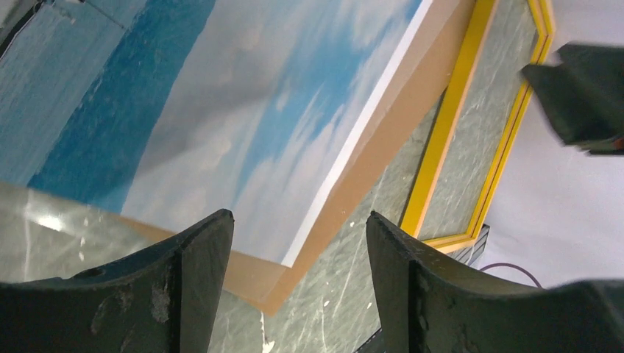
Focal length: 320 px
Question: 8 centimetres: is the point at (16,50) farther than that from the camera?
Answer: yes

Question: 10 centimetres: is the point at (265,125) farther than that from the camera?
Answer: yes

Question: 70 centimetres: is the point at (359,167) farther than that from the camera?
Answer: no

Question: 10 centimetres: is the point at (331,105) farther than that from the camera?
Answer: yes

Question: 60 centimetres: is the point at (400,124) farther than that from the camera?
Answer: no

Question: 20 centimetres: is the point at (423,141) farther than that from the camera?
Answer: yes

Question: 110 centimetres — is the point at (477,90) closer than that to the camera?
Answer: yes

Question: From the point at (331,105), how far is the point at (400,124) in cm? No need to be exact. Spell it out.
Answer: eleven centimetres

